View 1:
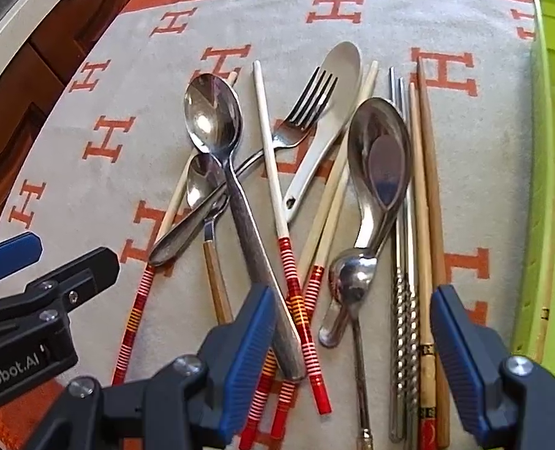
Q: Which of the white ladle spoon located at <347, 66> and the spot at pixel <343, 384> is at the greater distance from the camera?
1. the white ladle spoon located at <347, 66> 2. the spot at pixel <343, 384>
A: 1
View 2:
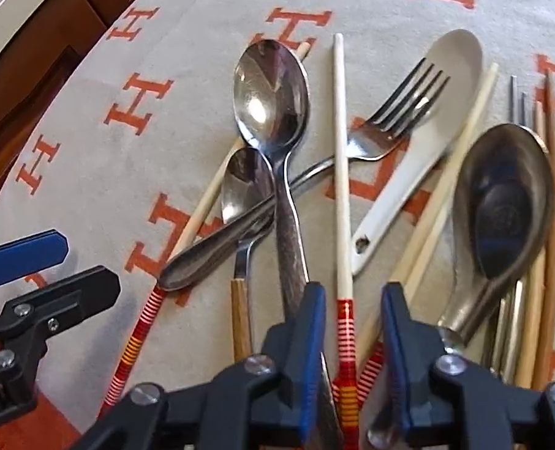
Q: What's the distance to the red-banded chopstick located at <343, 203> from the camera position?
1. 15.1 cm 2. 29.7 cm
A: 1
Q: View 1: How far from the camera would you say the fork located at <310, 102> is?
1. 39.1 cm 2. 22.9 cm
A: 2
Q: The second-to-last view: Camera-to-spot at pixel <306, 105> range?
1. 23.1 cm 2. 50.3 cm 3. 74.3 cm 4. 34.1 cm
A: 1
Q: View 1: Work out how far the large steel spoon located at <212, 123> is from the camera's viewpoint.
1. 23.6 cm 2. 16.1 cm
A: 1
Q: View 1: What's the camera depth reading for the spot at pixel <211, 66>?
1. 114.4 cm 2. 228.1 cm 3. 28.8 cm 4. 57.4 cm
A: 3
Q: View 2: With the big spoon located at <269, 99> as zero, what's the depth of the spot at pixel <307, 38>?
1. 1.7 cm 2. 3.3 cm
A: 2
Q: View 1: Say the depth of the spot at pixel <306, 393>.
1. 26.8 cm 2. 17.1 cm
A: 2
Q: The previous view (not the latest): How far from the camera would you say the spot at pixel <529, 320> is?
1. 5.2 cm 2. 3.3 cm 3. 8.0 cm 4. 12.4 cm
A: 4
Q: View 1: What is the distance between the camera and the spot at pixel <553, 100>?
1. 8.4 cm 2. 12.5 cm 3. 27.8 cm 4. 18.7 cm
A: 4
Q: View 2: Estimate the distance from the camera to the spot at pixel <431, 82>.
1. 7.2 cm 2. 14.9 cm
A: 2
